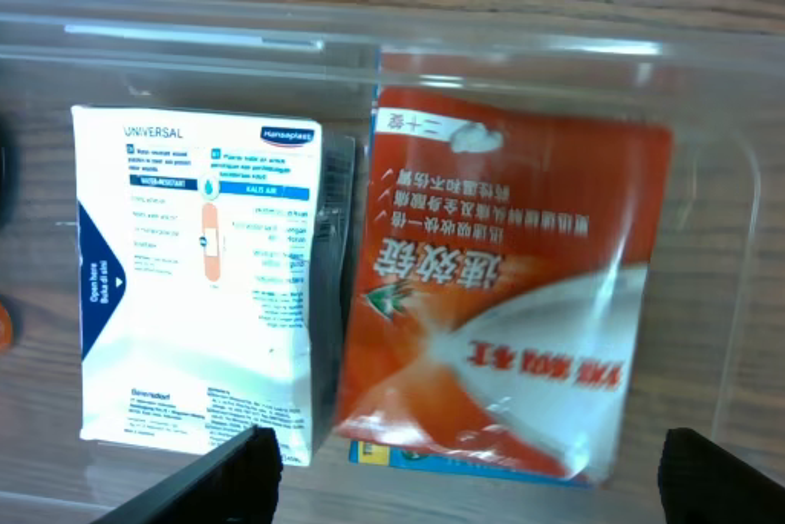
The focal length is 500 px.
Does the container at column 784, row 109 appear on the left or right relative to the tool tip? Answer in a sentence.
With respect to the fingers, the container is located on the right.

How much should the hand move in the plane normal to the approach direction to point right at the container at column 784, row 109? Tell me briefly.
Shift 4.3 inches right and 2.1 inches up.

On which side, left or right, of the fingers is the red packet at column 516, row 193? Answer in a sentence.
Measured against the claw, the red packet at column 516, row 193 lies right.

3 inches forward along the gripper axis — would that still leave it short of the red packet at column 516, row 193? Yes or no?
No.

